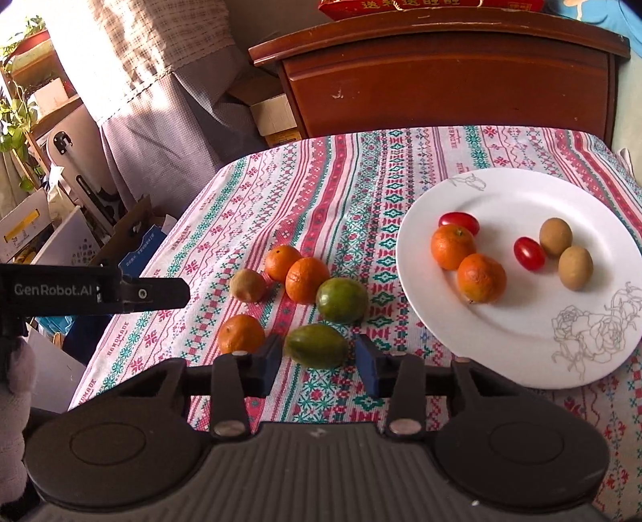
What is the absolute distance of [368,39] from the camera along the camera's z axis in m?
0.26

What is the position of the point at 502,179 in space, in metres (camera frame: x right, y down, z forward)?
(0.167, -0.082, 0.222)

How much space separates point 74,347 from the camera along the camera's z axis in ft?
1.69

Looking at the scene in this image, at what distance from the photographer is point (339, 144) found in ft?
1.14

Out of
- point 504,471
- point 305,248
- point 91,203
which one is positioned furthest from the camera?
point 91,203

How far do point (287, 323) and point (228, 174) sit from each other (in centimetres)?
28.1

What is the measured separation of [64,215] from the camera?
1.596 ft

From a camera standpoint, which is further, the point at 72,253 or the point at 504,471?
the point at 72,253

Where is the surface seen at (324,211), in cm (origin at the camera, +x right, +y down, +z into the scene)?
(0.7, -5.4, 27.3)

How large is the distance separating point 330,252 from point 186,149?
1.424ft

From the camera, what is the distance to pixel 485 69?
0.792ft

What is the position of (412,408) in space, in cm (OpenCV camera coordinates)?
(2.3, 3.3, 6.4)

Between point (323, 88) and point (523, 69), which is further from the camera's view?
point (323, 88)

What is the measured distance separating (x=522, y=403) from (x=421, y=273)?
133mm

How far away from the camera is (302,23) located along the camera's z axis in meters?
0.57

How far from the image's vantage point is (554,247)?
0.15 m

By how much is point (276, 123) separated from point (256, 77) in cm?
23.9

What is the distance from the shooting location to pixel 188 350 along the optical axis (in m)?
0.21

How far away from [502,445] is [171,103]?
604mm

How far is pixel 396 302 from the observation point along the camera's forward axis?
0.19 meters

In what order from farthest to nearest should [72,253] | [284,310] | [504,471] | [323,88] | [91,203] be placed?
[91,203]
[72,253]
[323,88]
[284,310]
[504,471]

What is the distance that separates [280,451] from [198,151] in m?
0.57

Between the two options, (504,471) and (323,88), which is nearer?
(504,471)
